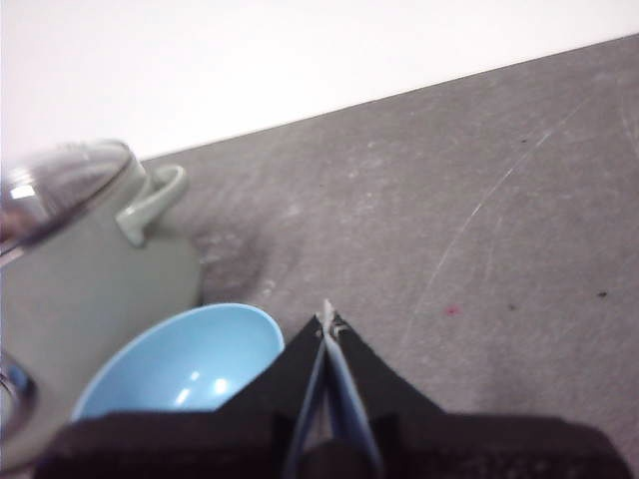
Prompt: distance from camera to the spot at (550, 295), in inches?
Response: 11.3

Prompt: distance from camera to the spot at (603, 186), in inches?
Response: 14.5

Prompt: distance from camera to the spot at (347, 46), in inches?
Response: 27.6

